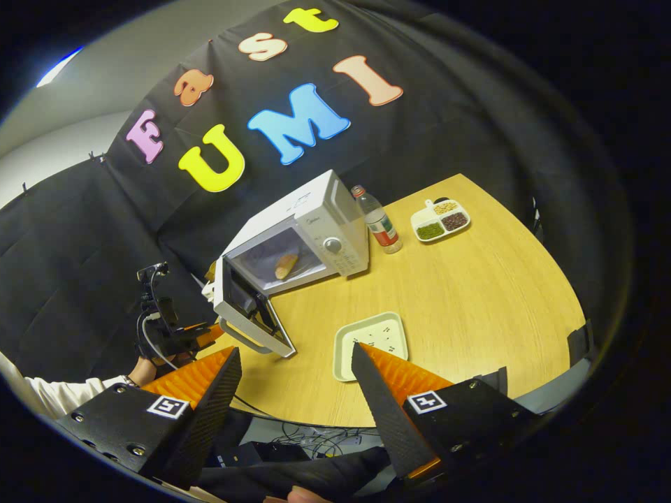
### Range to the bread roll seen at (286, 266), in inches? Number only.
28.1

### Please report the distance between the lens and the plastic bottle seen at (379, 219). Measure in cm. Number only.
54.6

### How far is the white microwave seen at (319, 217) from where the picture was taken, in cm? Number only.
50.0

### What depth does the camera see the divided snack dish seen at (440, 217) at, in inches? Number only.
22.9

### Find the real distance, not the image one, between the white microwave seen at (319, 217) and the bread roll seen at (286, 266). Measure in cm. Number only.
28.5

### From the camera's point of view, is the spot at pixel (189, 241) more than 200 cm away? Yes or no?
no

